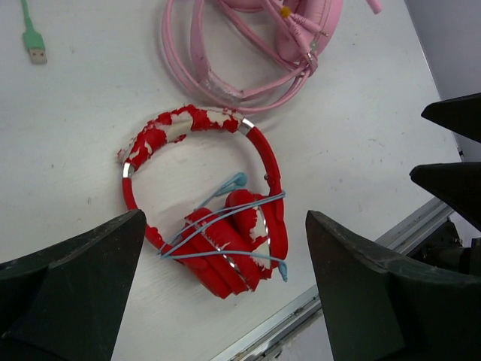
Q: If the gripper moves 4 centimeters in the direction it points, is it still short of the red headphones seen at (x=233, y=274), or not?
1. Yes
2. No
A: 2
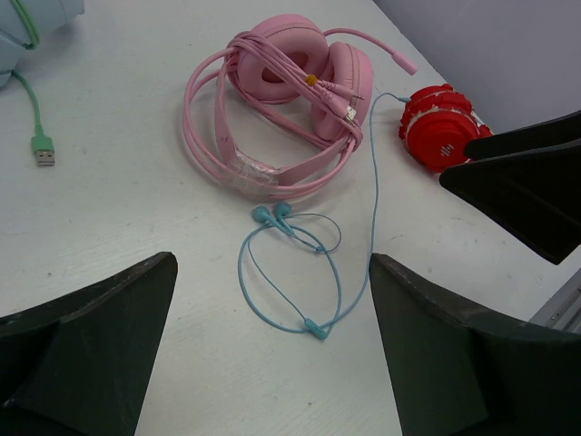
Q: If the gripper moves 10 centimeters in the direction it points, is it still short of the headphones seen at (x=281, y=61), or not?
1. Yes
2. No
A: 1
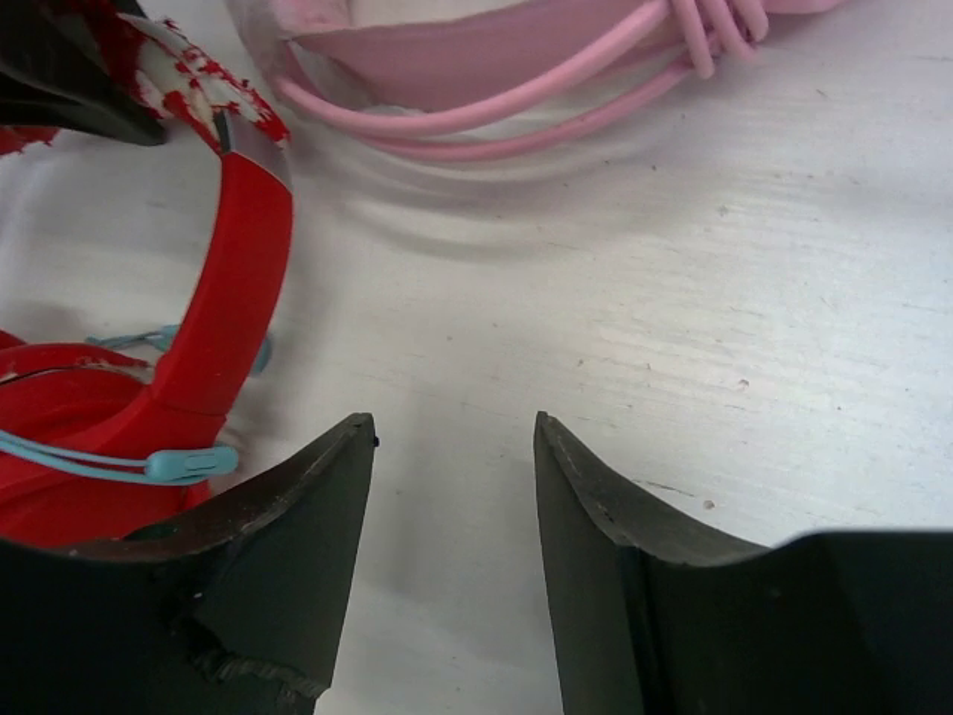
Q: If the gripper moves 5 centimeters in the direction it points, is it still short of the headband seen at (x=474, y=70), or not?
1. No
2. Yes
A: 2
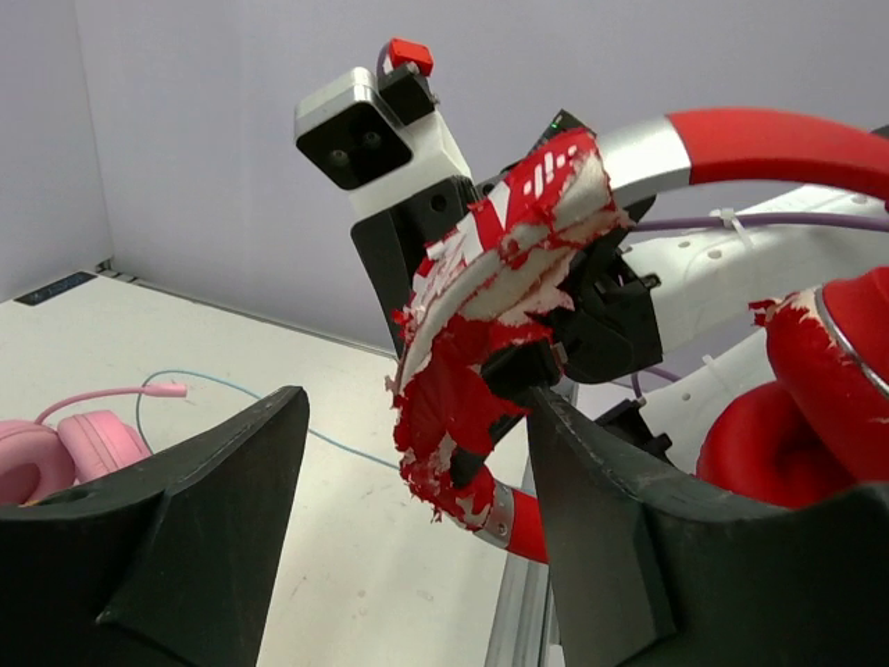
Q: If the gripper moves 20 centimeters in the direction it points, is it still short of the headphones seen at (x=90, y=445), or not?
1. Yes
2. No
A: 2
